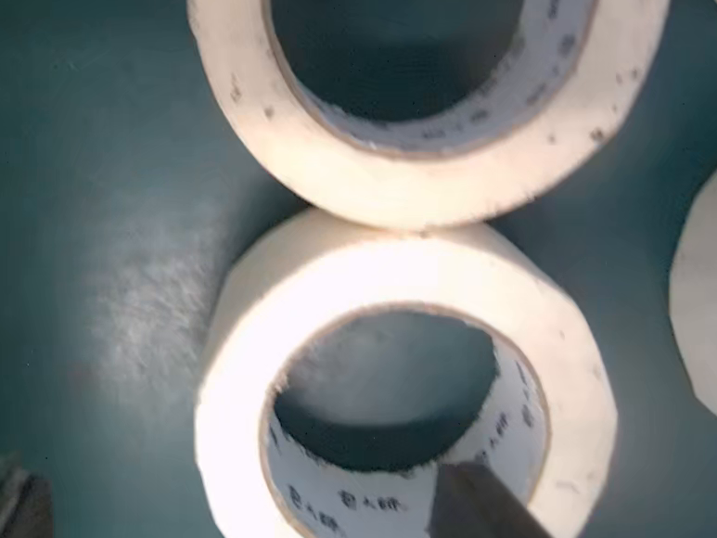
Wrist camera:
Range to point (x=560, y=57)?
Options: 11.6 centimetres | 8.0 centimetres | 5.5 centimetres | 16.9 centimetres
16.9 centimetres
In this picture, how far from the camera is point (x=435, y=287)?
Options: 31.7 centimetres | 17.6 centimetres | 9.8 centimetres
17.6 centimetres
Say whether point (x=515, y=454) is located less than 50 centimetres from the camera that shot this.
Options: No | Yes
Yes
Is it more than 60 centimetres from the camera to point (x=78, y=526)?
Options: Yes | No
No
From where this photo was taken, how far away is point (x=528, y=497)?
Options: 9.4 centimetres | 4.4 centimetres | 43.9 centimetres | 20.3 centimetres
20.3 centimetres
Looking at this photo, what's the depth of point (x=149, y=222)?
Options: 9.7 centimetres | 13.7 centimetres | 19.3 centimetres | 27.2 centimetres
19.3 centimetres
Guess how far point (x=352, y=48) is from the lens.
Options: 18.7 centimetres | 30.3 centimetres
18.7 centimetres
